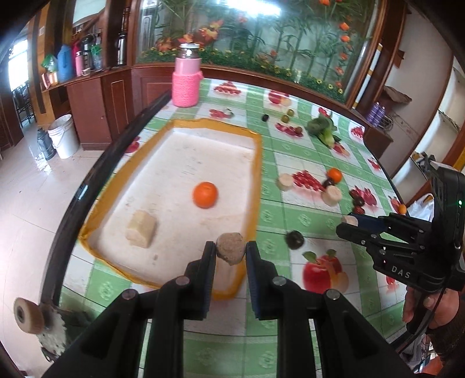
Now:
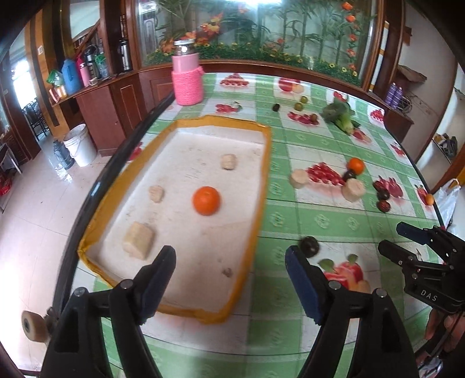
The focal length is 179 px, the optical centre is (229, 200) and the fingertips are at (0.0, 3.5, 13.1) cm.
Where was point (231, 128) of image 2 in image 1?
[225, 132]
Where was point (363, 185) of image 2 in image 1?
[341, 192]
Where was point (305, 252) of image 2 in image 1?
[292, 244]
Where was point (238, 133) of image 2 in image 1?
[230, 137]
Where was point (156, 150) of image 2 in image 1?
[155, 146]
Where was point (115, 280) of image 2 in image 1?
[120, 268]
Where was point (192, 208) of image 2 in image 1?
[191, 201]
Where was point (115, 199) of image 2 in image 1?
[116, 188]
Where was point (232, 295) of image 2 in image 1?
[235, 280]
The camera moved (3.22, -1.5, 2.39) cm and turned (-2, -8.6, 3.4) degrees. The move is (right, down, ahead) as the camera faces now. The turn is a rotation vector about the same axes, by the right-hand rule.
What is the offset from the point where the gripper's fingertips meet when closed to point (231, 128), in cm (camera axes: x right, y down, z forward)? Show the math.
Match in image 1: (225, 132)
Lens distortion: small
Without the rotation = (225, 132) rotated by (2, 8.6, -3.4) degrees = (248, 124)
Shift in x = 248 - 231 = 17 px
Pixels from centre = 248 - 229 = 19 px
Depth = (focal length × move right - pixels from centre × move ahead) / shift = (179 × 3.22 - 19 × 2.39) / 17 = (576.38 - 45.41) / 17 = 530.97 / 17 = 31.2 cm
Right of the camera ≈ 0.4 cm
Down from the camera ≈ -13.4 cm
From the fingertips = (right, down, depth) - fingertips = (0.4, -13.4, 31.2) - (0.0, 3.5, 13.1) = (0.4, -16.9, 18.1) cm
Would the fingertips close on that exact spot? no
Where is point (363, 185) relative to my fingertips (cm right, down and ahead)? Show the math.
Match in image 1: (341, 192)
Lens distortion: too large to triangulate
Estimated depth ≈ 23.1 cm
Right of the camera ≈ 21.8 cm
Down from the camera ≈ -2.4 cm
From the fingertips = (right, down, depth) - fingertips = (21.8, -2.4, 23.1) - (0.0, 3.5, 13.1) = (21.8, -5.9, 10.0) cm
Would the fingertips close on that exact spot? no
